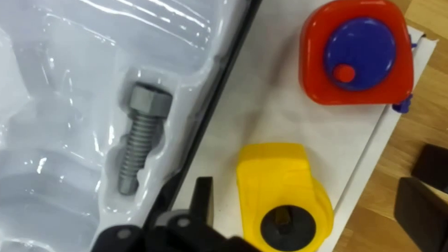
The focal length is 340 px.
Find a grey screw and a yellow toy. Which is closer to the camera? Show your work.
Grey screw: at (150, 102), depth ≈ 14.6 cm
Yellow toy: at (287, 211), depth ≈ 17.7 cm
Compare the depths: 14.6 < 17.7
Closer to the camera: grey screw
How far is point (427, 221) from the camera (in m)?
0.134
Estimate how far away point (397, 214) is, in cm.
15.8
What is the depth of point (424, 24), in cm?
30.3
